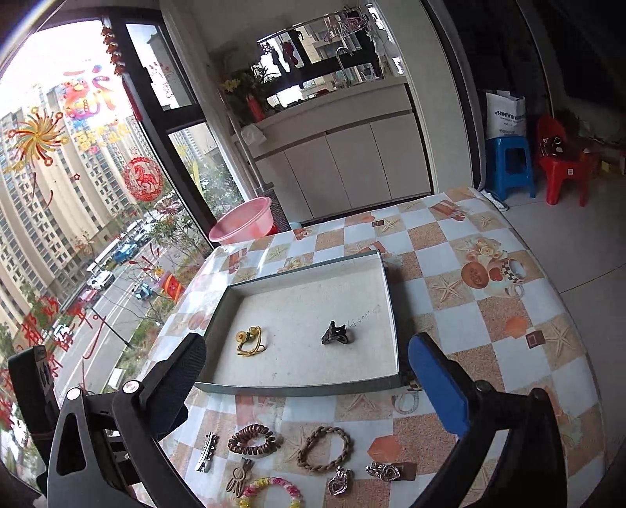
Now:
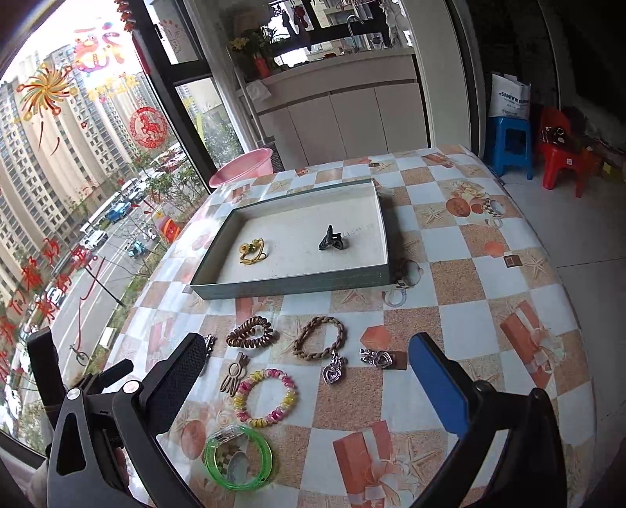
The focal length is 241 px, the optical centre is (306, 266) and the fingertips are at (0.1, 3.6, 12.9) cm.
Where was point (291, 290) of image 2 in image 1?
[293, 393]
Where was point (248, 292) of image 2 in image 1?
[247, 391]
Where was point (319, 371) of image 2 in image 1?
[324, 482]
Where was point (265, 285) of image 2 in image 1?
[264, 390]
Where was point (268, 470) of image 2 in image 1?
out of view
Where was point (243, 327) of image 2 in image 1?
[245, 432]
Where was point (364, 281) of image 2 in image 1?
[372, 386]
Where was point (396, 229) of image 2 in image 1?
[406, 314]
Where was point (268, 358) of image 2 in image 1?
[272, 465]
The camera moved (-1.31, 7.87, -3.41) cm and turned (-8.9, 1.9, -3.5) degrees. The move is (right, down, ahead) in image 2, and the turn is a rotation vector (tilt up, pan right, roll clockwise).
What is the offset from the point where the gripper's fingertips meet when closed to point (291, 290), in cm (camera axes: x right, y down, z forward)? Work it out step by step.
In image 1: (293, 393)
Lens distortion: too large to triangulate
Depth by eye ≈ 30.9 cm
Right of the camera = (x − centre x) × depth ÷ focal length = (291 − 306) × 30.9 ÷ 241 = -1.9 cm
Down from the camera = (y − centre y) × depth ÷ focal length = (290 − 266) × 30.9 ÷ 241 = 3.1 cm
Offset = (right, down, depth) − fingertips = (-1.9, 3.1, 30.9) − (0.1, 3.6, 12.9) = (-2.0, -0.5, 18.0) cm
Between the fingers? no
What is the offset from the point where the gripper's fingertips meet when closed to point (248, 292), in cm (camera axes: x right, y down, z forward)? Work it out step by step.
In image 1: (247, 391)
Lens distortion: too large to triangulate
Depth by eye ≈ 32.7 cm
Right of the camera ≈ -8.1 cm
Down from the camera ≈ 3.5 cm
Offset = (right, down, depth) − fingertips = (-8.1, 3.5, 32.7) − (0.1, 3.6, 12.9) = (-8.2, -0.1, 19.8) cm
Between the fingers? no
